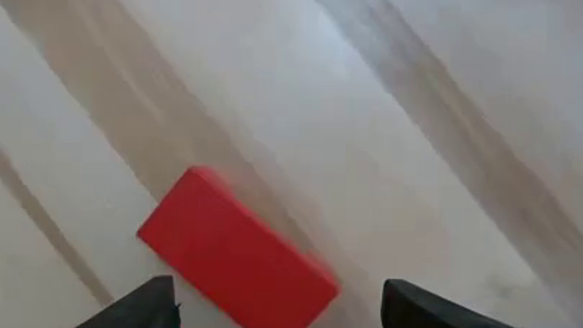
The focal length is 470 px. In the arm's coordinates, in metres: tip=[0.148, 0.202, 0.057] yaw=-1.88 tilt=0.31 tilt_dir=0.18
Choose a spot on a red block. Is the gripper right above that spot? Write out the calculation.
Red block: pixel (237, 259)
Going straight down, the gripper lands at: (289, 268)
Error right in the picture ≈ -0.015 m
Error up in the picture ≈ 0.002 m
Picture right, in the arm's axes = (cos(yaw), sin(yaw)) = (cos(-1.88), sin(-1.88)) = (-0.304, -0.953)
Picture up, in the arm's axes = (-sin(yaw), cos(yaw)) = (0.953, -0.304)
Move = error right × picture right + error up × picture up = -0.015 × (-0.304, -0.953) + 0.002 × (0.953, -0.304) = (0.006, 0.014) m
Goal = tip + move = (0.148, 0.202) + (0.006, 0.014) = (0.154, 0.216) m
Length of the move = √(0.006² + 0.014²) = 0.015 m
Lined up (within 0.02 m)? 0.015 < 0.02, so yes
